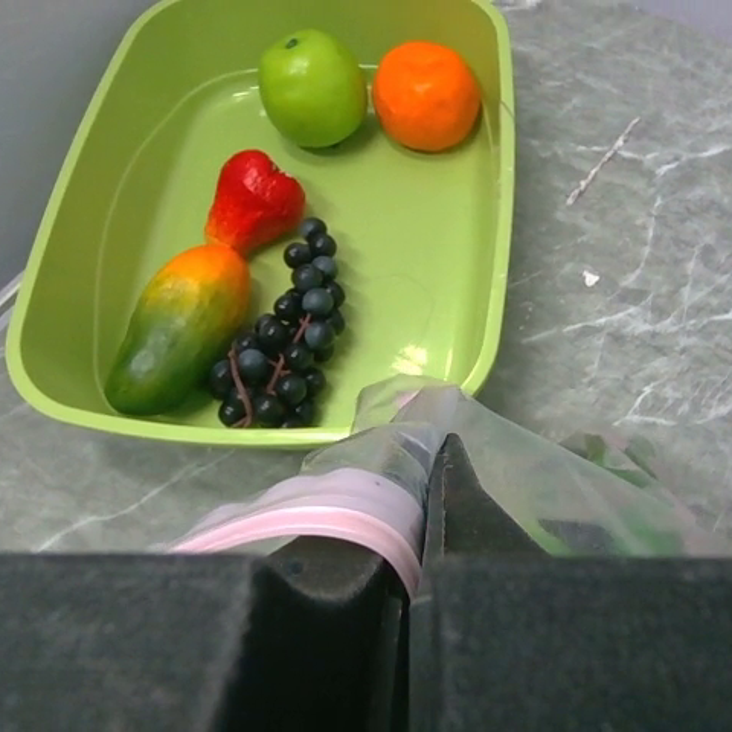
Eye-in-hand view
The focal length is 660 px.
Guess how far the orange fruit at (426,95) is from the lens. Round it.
Approximately 18 inches

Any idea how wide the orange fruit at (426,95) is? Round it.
Approximately 3 inches

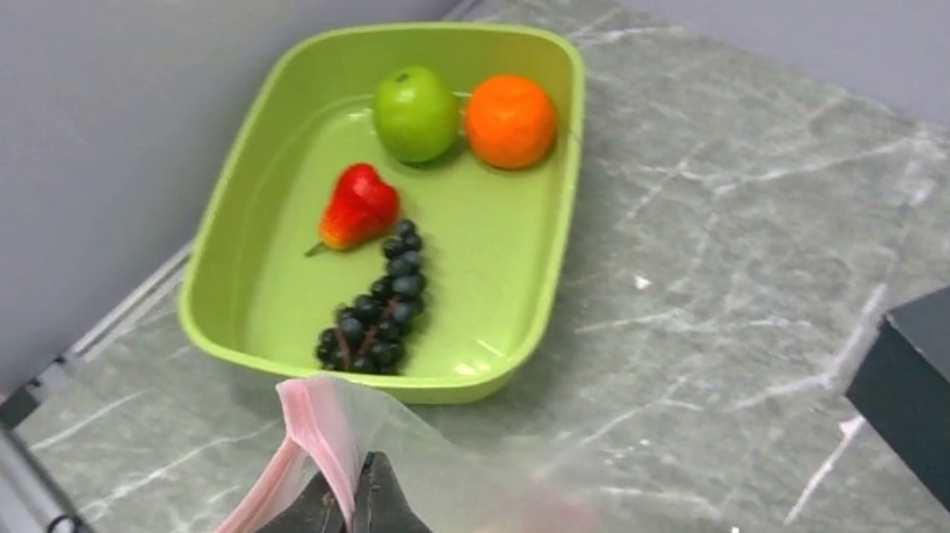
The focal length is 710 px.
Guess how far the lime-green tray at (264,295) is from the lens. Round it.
Approximately 24 inches

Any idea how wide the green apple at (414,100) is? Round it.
Approximately 3 inches

